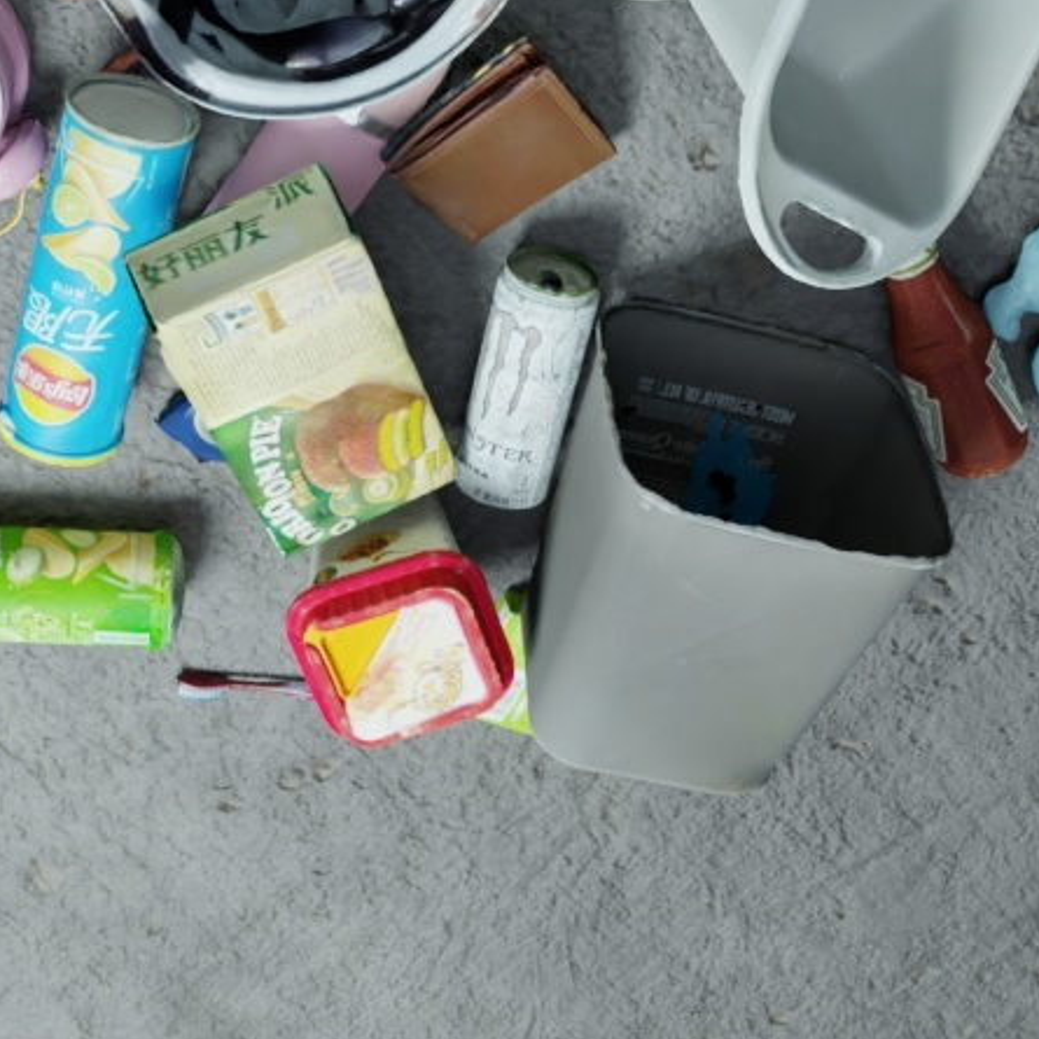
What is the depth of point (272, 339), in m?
1.114
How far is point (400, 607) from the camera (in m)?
1.199
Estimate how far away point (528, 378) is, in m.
1.199
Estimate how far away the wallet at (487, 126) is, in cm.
113.9
